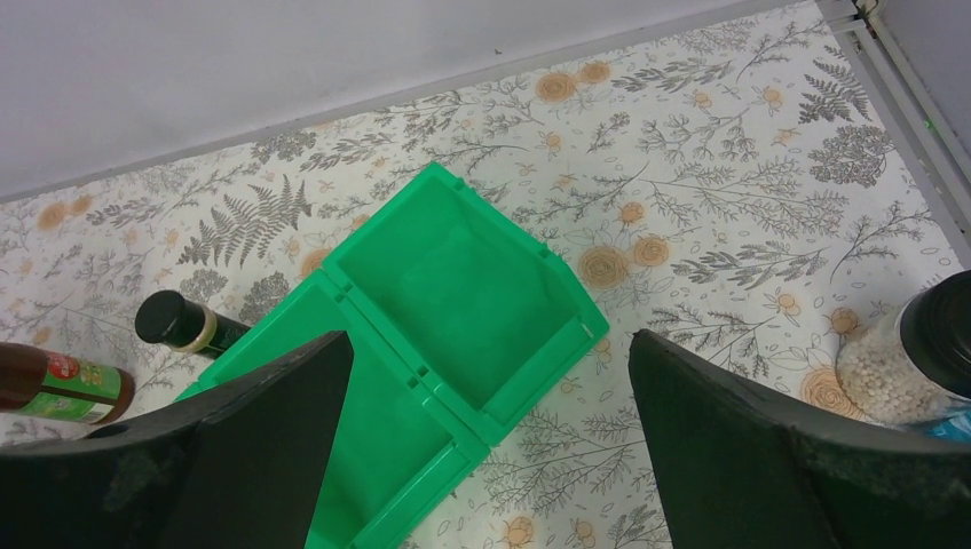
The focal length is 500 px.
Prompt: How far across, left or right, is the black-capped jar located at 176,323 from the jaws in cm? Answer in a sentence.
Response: That's 22.5 cm left.

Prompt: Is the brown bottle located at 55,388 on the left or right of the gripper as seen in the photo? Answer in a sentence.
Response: For the brown bottle located at 55,388, it's left.

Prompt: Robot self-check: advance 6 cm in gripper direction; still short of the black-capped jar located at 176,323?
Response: Yes.

